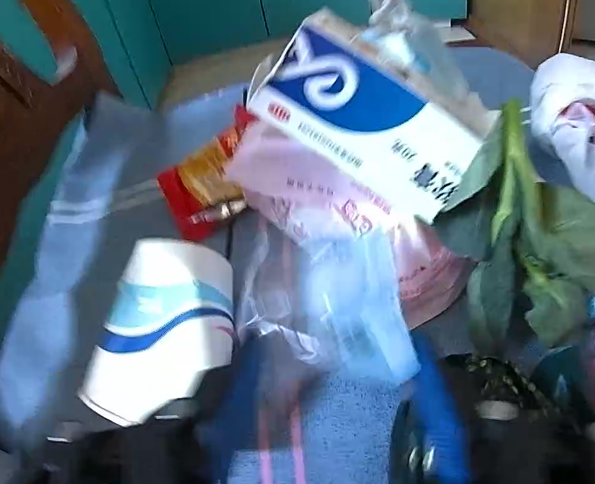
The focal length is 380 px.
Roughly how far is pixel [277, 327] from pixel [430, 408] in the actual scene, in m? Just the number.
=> 0.108
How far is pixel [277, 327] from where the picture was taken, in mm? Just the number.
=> 179
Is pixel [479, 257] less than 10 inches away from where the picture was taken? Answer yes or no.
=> yes
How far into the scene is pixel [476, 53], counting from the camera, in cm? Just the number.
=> 29.8
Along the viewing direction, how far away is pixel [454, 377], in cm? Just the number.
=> 8.6
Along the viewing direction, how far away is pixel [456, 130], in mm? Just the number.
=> 131
